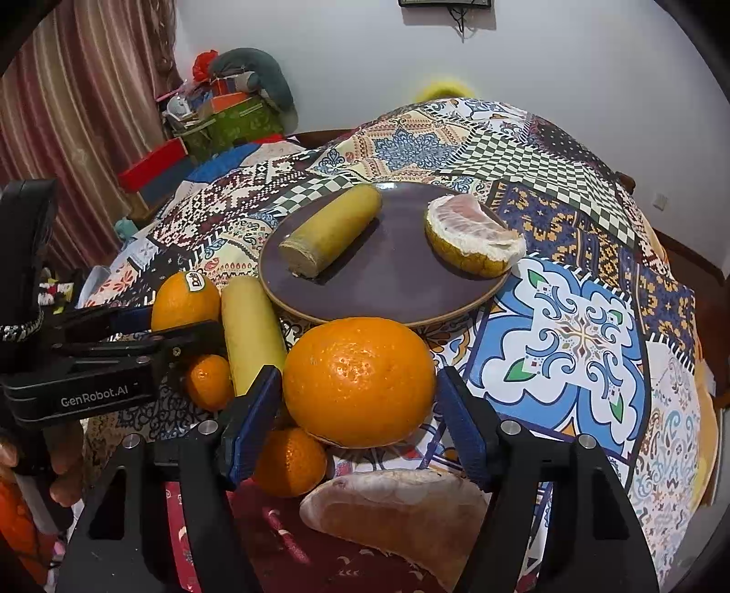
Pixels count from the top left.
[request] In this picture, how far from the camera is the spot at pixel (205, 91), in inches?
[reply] 44.8 in
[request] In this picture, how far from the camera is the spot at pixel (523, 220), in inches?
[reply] 8.4 in
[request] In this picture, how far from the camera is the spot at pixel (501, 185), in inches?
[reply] 10.2 in
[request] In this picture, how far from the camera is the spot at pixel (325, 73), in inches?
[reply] 43.9 in
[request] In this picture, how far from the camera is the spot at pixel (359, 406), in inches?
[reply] 3.8 in
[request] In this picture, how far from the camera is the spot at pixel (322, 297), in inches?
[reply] 7.2 in
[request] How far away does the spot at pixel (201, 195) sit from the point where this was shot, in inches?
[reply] 13.1 in
